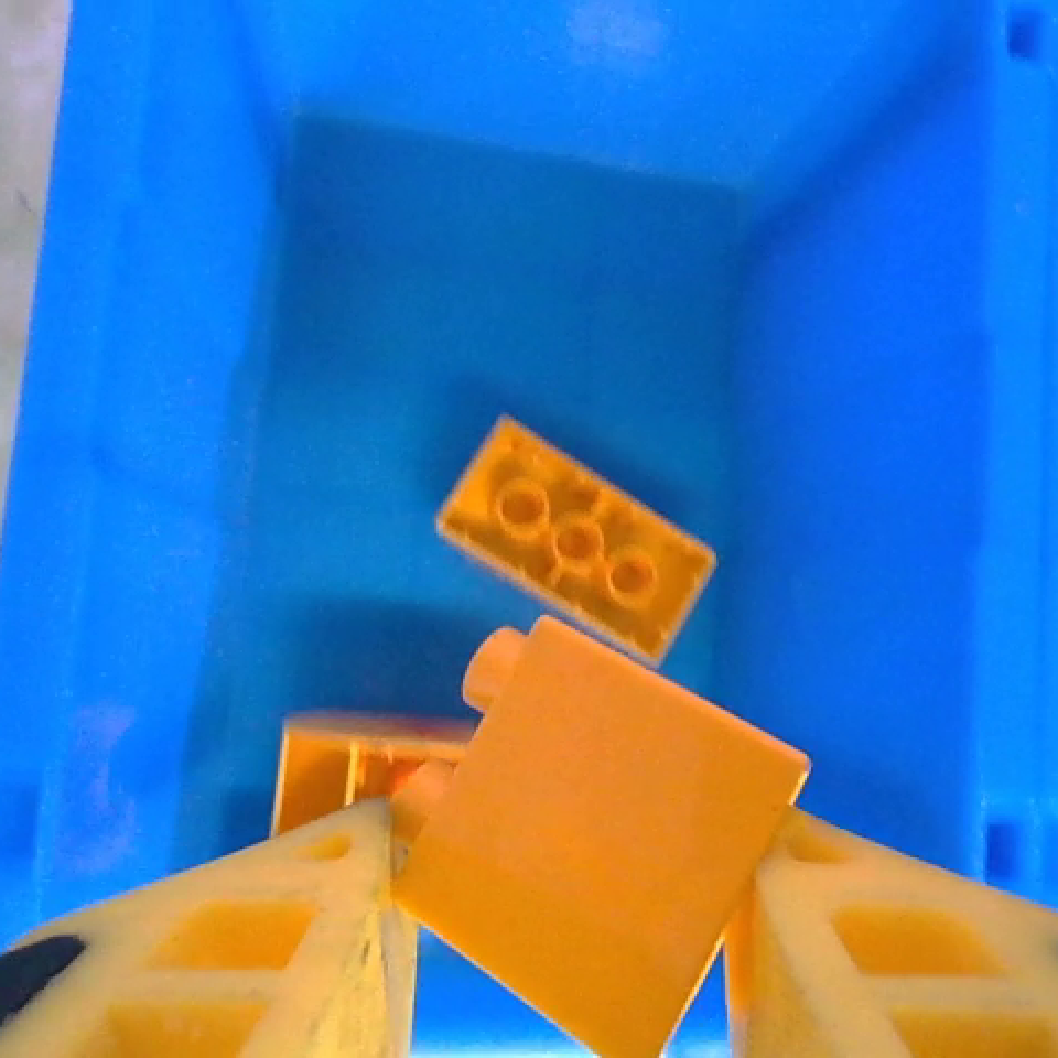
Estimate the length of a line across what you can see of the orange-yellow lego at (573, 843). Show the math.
Real size: about 3.1 cm
Edge pixels: (498, 980), (663, 680)
Size in the image = sqrt((663 - 498)^2 + (980 - 680)^2) = 342 px
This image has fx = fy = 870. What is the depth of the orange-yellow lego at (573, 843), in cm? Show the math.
Distance = focal length * real size / size in the image = 870 * 3.1 / 342 = 7.9 cm
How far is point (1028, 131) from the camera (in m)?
0.14
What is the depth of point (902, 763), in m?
0.15
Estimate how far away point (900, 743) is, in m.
0.15
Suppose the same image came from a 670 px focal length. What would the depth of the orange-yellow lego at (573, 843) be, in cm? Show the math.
Distance = focal length * real size / size in the image = 670 * 3.1 / 342 = 6.1 cm
